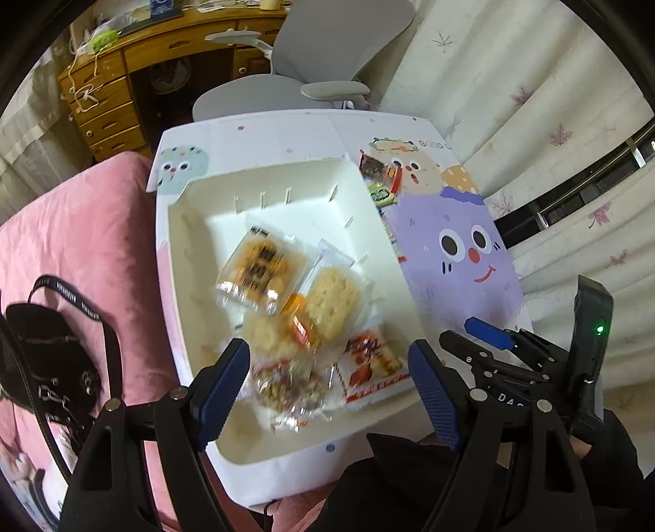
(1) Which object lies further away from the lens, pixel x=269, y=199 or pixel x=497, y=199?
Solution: pixel x=497, y=199
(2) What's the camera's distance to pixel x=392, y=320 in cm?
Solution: 31.9cm
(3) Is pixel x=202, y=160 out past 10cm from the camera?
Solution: yes
